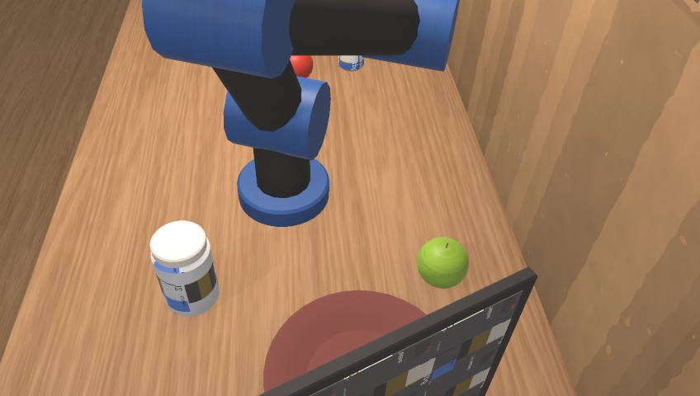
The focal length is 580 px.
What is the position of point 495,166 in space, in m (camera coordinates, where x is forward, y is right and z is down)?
(0.935, 0.236, -0.051)

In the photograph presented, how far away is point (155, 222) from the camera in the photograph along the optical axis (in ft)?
2.82

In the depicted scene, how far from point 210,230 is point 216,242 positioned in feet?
0.09

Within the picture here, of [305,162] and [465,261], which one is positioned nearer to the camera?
[465,261]

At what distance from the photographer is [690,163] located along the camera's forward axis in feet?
1.56

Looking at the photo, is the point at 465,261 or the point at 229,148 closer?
the point at 465,261

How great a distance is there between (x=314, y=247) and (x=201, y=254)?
0.647ft

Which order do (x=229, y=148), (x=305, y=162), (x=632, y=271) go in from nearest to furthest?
(x=632, y=271), (x=305, y=162), (x=229, y=148)

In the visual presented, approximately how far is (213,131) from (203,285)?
1.245 ft

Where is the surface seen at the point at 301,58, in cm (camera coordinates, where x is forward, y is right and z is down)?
(108.6, -9.1, -26.3)

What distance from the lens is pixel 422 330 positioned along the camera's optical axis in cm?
30.4

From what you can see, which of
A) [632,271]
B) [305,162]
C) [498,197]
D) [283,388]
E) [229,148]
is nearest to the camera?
[283,388]

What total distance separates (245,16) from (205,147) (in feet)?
1.65

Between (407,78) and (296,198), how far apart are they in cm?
42.5

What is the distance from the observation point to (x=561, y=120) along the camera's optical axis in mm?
699

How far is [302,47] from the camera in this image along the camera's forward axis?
615 millimetres

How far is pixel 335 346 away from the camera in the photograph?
2.363ft

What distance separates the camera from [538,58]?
757mm

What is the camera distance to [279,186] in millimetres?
838

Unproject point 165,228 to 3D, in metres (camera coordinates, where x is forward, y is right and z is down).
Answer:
(0.697, -0.223, 0.037)

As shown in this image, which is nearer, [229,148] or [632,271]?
[632,271]

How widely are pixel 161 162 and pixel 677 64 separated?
751 millimetres

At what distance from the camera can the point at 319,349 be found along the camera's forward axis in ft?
2.35
